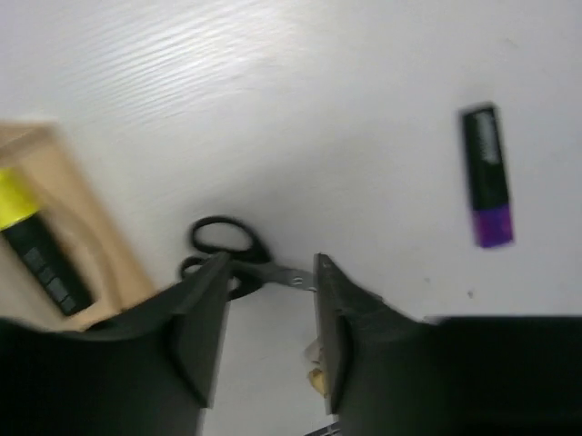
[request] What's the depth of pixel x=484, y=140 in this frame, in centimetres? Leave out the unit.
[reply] 24.1
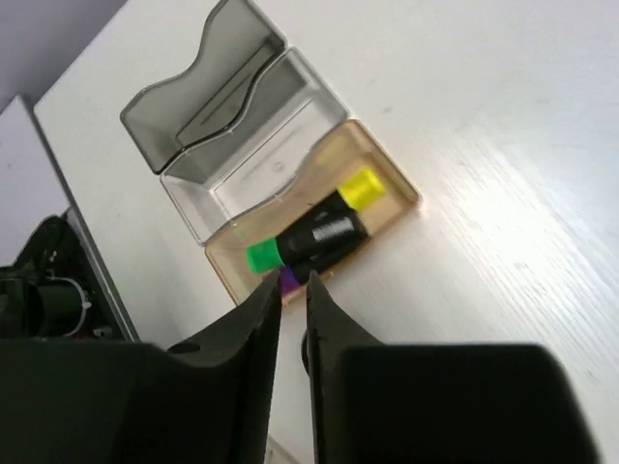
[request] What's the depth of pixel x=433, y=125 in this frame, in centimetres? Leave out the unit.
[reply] 31.7
